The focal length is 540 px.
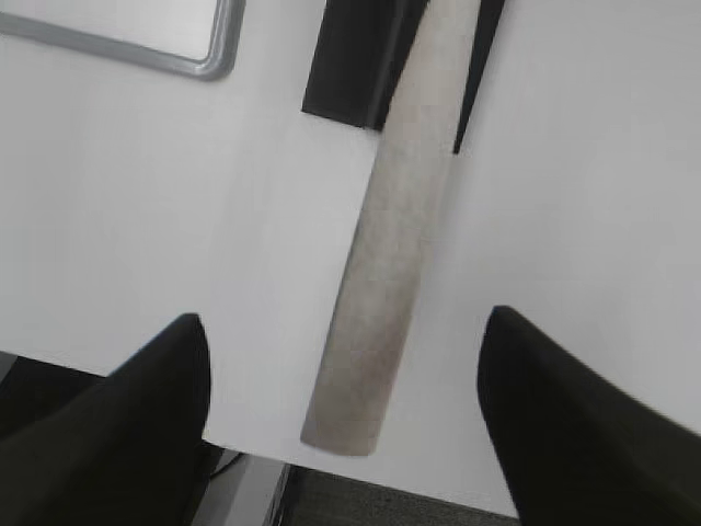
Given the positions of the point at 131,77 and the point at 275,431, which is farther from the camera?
the point at 275,431

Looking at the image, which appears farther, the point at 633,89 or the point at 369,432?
the point at 633,89

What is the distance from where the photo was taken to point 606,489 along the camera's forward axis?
0.073 metres

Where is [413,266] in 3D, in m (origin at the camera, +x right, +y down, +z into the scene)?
(0.015, 0.006, 0.128)

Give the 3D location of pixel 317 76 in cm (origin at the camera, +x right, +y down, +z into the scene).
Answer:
(-1.7, -7.8, 25.0)

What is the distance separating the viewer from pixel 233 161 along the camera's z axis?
262 mm

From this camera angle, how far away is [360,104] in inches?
9.95

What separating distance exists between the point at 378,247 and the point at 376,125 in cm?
14.1

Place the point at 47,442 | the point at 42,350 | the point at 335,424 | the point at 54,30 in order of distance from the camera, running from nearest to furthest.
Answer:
the point at 47,442
the point at 335,424
the point at 54,30
the point at 42,350

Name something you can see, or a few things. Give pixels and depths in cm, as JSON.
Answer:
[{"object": "knife handle", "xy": [389, 264], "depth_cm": 12.6}]

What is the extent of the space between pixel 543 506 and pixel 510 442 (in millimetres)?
15

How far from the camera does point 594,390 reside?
3.32 inches

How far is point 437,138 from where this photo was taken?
0.125m

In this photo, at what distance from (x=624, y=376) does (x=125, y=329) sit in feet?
0.870

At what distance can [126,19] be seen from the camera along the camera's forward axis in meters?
0.243

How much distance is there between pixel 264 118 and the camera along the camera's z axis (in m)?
0.258

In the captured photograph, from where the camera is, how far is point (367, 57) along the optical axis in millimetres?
248

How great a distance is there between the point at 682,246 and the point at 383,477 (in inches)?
7.89
